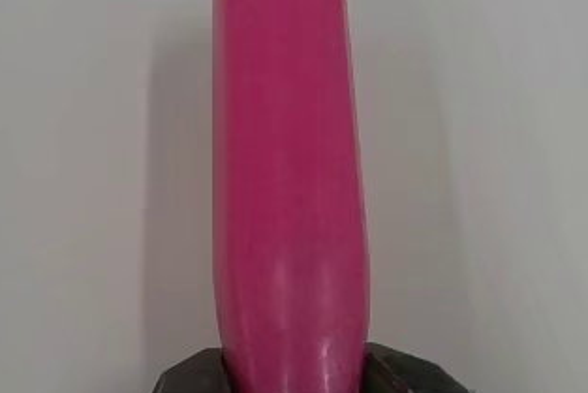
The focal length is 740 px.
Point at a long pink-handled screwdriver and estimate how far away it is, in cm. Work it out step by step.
Position in the image: (292, 271)
Edges: (224, 348), (362, 341)
Apparent size = √((362 - 224)² + (348 - 341)²) = 138 px
Actual size ≈ 1.7 cm
Distance from the camera = focal length · actual size / apparent size = 740 · 1.7 / 138 = 9.1 cm
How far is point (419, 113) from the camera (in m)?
0.13
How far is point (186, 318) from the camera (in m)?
0.11
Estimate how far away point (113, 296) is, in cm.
11.0
